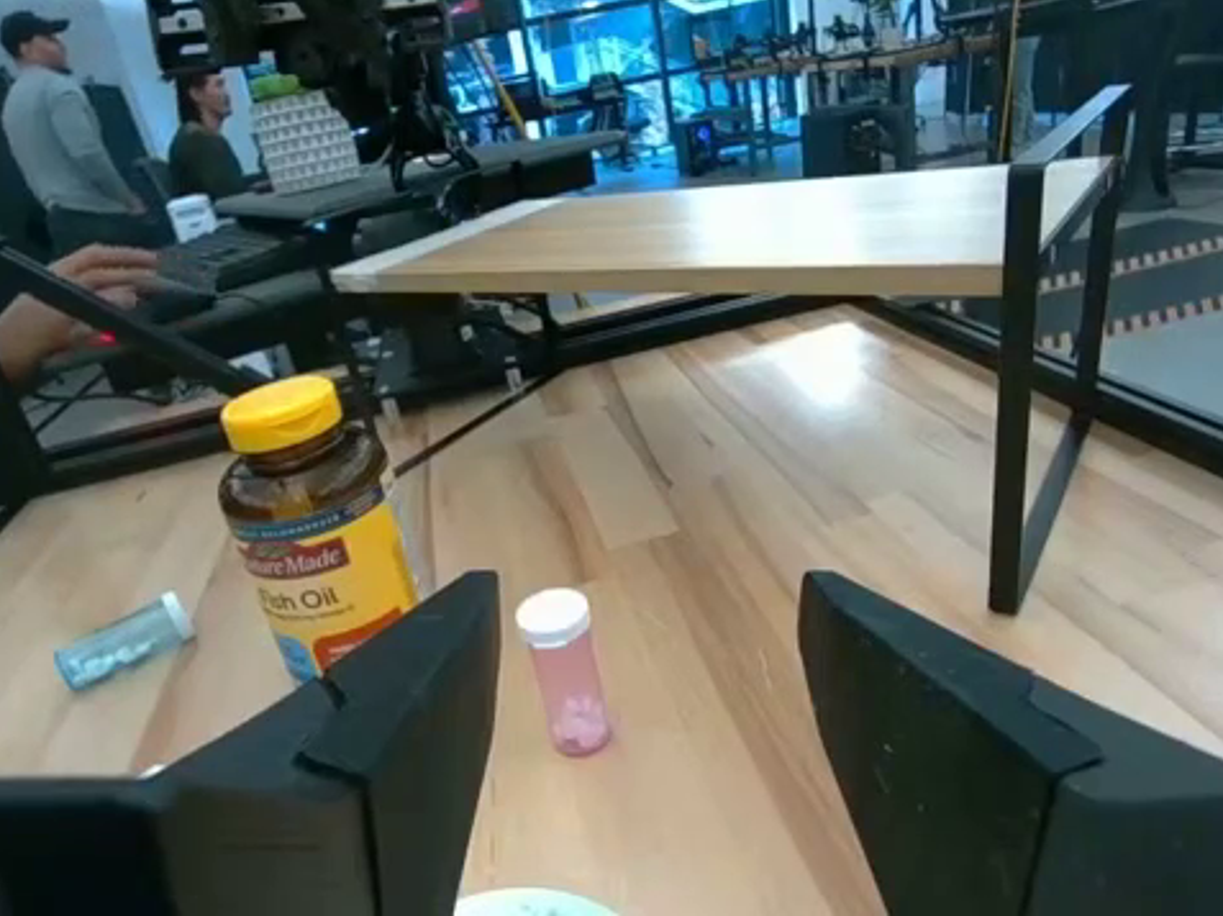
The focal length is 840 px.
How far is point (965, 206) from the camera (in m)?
0.37
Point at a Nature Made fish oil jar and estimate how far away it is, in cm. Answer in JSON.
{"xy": [306, 481], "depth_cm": 31.7}
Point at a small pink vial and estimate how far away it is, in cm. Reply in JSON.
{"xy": [555, 619], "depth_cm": 29.3}
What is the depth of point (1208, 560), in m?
0.35
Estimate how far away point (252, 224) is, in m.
1.20
